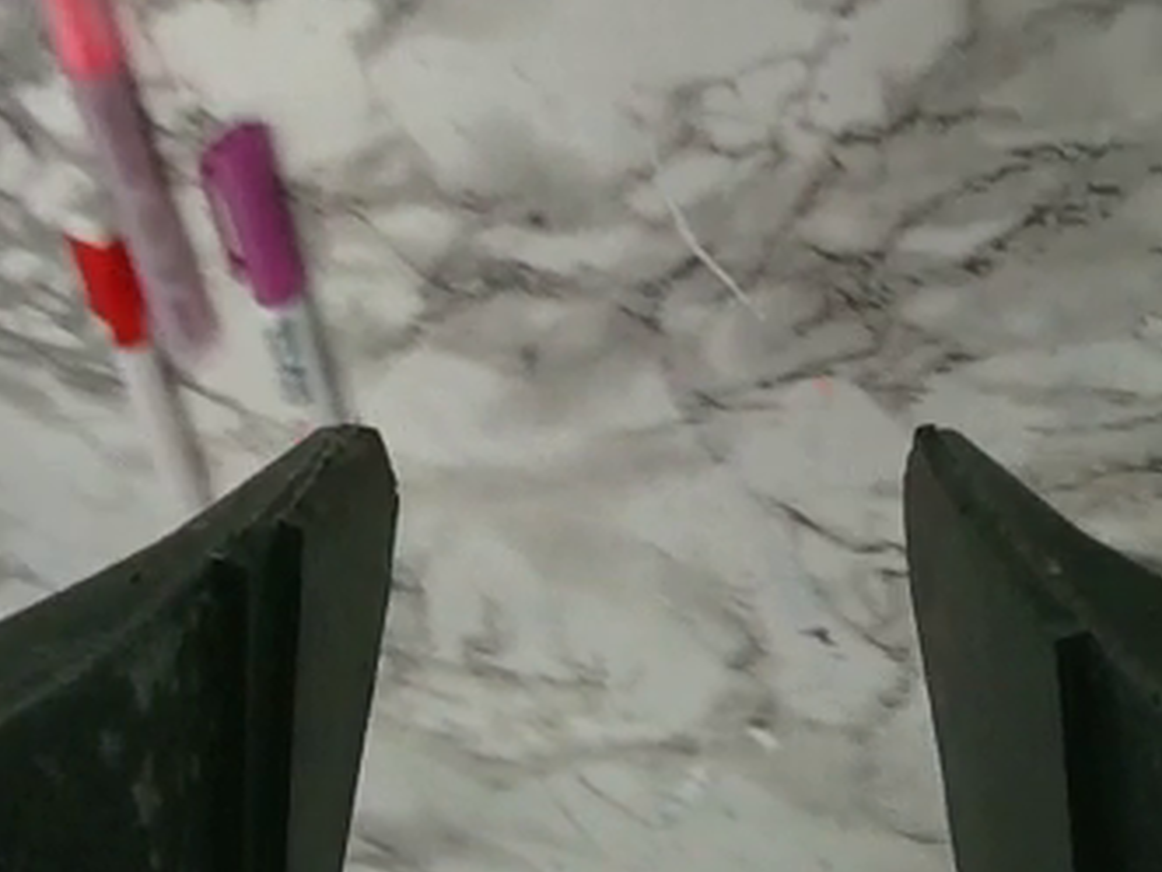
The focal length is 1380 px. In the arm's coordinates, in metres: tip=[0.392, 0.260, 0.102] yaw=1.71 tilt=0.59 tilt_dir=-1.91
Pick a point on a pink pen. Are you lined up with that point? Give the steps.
Pink pen: at (82, 26)
Where the gripper would land: (935, 136)
Error right in the image ~ -0.180 m
Error up in the image ~ -0.014 m (measured parallel to the ground, though from here the point appears above the landing spot)
Image right, in the arm's axes = (cos(yaw), sin(yaw)) = (cos(1.71), sin(1.71)) = (-0.139, 0.990)
Image up, in the arm's axes = (-sin(yaw), cos(yaw)) = (-0.990, -0.139)
Move = error right * image right + error up * image up = -0.180 * (-0.139, 0.990) + (-0.014) * (-0.990, -0.139) = (0.039, -0.176) m
Target = tip + move = (0.392, 0.260) + (0.039, -0.176) = (0.431, 0.084) m
Length of the move = sqrt(0.039**2 + (-0.176)**2) = 0.180 m
Lined up (within 0.02 m)? 0.180 >= 0.02, so no
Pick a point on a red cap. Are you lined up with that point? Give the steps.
Red cap: at (106, 271)
Where the gripper would land: (935, 136)
Error right in the image ~ -0.196 m
Error up in the image ~ -0.081 m
Image right, in the arm's axes = (cos(yaw), sin(yaw)) = (cos(1.71), sin(1.71)) = (-0.139, 0.990)
Image up, in the arm's axes = (-sin(yaw), cos(yaw)) = (-0.990, -0.139)
Move = error right * image right + error up * image up = -0.196 * (-0.139, 0.990) + (-0.081) * (-0.990, -0.139) = (0.107, -0.183) m
Target = tip + move = (0.392, 0.260) + (0.107, -0.183) = (0.499, 0.077) m
Length of the move = sqrt(0.107**2 + (-0.183)**2) = 0.212 m
Lined up (within 0.02 m)? 0.212 >= 0.02, so no
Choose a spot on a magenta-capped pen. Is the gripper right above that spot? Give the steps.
Magenta-capped pen: at (239, 166)
Where the gripper would land: (935, 136)
Error right in the image ~ -0.143 m
Error up in the image ~ -0.038 m
Image right, in the arm's axes = (cos(yaw), sin(yaw)) = (cos(1.71), sin(1.71)) = (-0.139, 0.990)
Image up, in the arm's axes = (-sin(yaw), cos(yaw)) = (-0.990, -0.139)
Move = error right * image right + error up * image up = -0.143 * (-0.139, 0.990) + (-0.038) * (-0.990, -0.139) = (0.057, -0.136) m
Target = tip + move = (0.392, 0.260) + (0.057, -0.136) = (0.449, 0.124) m
Length of the move = sqrt(0.057**2 + (-0.136)**2) = 0.147 m
Lined up (within 0.02 m)? 0.147 >= 0.02, so no
